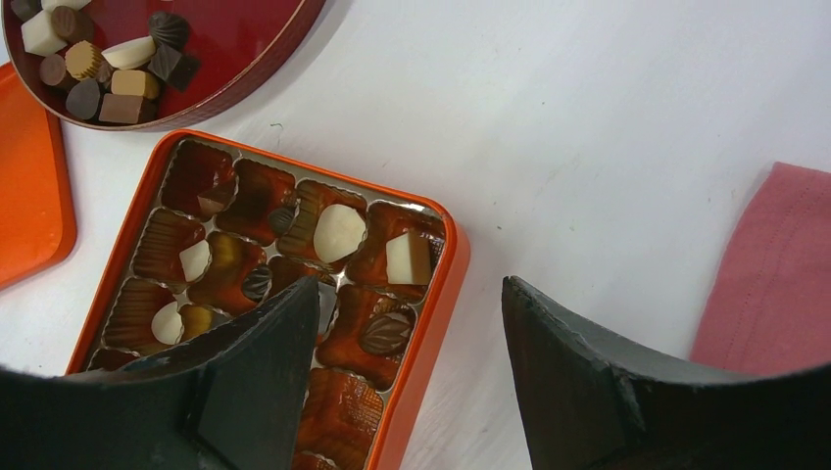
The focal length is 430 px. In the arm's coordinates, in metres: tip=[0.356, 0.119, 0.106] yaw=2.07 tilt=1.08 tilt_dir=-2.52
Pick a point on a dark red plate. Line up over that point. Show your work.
Dark red plate: at (246, 31)
Where the gripper would land: (431, 290)
Error right in the picture: about -0.144 m
Error up in the picture: about 0.190 m
Picture right, in the arm's axes = (cos(yaw), sin(yaw)) = (cos(2.07), sin(2.07)) = (-0.479, 0.878)
Picture up, in the arm's axes = (-sin(yaw), cos(yaw)) = (-0.878, -0.479)
Move = error right * picture right + error up * picture up = -0.144 * (-0.479, 0.878) + 0.190 * (-0.878, -0.479) = (-0.098, -0.217) m
Goal = tip + move = (0.356, 0.119) + (-0.098, -0.217) = (0.258, -0.098) m
Length of the move = sqrt((-0.098)^2 + (-0.217)^2) = 0.238 m
Lined up before the move (within 0.02 m)? 0.238 >= 0.02, so no
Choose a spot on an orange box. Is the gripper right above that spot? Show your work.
Orange box: at (405, 396)
Where the gripper would land: (431, 290)
Error right in the picture: about -0.015 m
Error up in the picture: about -0.049 m
Picture right, in the arm's axes = (cos(yaw), sin(yaw)) = (cos(2.07), sin(2.07)) = (-0.479, 0.878)
Picture up, in the arm's axes = (-sin(yaw), cos(yaw)) = (-0.878, -0.479)
Move = error right * picture right + error up * picture up = -0.015 * (-0.479, 0.878) + (-0.049) * (-0.878, -0.479) = (0.050, 0.010) m
Goal = tip + move = (0.356, 0.119) + (0.050, 0.010) = (0.406, 0.129) m
Length of the move = sqrt(0.050^2 + 0.010^2) = 0.051 m
Lined up (within 0.02 m)? 0.051 >= 0.02, so no
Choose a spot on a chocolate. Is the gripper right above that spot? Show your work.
Chocolate: at (174, 66)
Where the gripper would land: (431, 290)
Error right in the picture: about -0.190 m
Error up in the picture: about 0.162 m
Picture right, in the arm's axes = (cos(yaw), sin(yaw)) = (cos(2.07), sin(2.07)) = (-0.479, 0.878)
Picture up, in the arm's axes = (-sin(yaw), cos(yaw)) = (-0.878, -0.479)
Move = error right * picture right + error up * picture up = -0.190 * (-0.479, 0.878) + 0.162 * (-0.878, -0.479) = (-0.051, -0.244) m
Goal = tip + move = (0.356, 0.119) + (-0.051, -0.244) = (0.305, -0.125) m
Length of the move = sqrt((-0.051)^2 + (-0.244)^2) = 0.249 m
Lined up (within 0.02 m)? 0.249 >= 0.02, so no
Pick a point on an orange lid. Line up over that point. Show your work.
Orange lid: at (35, 196)
Where the gripper would land: (431, 290)
Error right in the picture: about -0.329 m
Error up in the picture: about 0.082 m
Picture right, in the arm's axes = (cos(yaw), sin(yaw)) = (cos(2.07), sin(2.07)) = (-0.479, 0.878)
Picture up, in the arm's axes = (-sin(yaw), cos(yaw)) = (-0.878, -0.479)
Move = error right * picture right + error up * picture up = -0.329 * (-0.479, 0.878) + 0.082 * (-0.878, -0.479) = (0.086, -0.328) m
Goal = tip + move = (0.356, 0.119) + (0.086, -0.328) = (0.442, -0.209) m
Length of the move = sqrt(0.086^2 + (-0.328)^2) = 0.339 m
Lined up before the move (within 0.02 m)? 0.339 >= 0.02, so no
